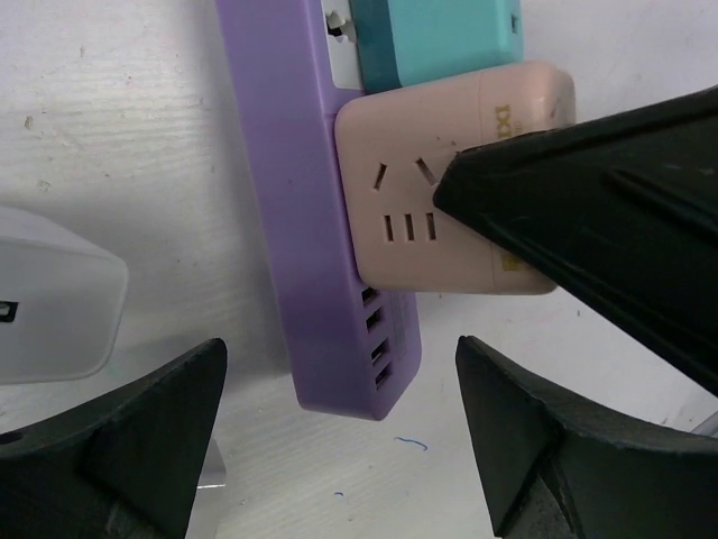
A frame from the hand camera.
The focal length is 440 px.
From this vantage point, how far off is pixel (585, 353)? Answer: Close to 28.6 centimeters.
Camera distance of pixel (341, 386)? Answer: The camera is 14.6 centimeters from pixel (341, 386).
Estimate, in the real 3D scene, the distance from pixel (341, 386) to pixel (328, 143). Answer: 7.8 centimeters or so.
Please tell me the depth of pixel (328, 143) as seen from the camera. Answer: Depth: 12.2 centimeters.
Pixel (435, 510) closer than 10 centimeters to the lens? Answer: No.
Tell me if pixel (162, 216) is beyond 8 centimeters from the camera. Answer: Yes.
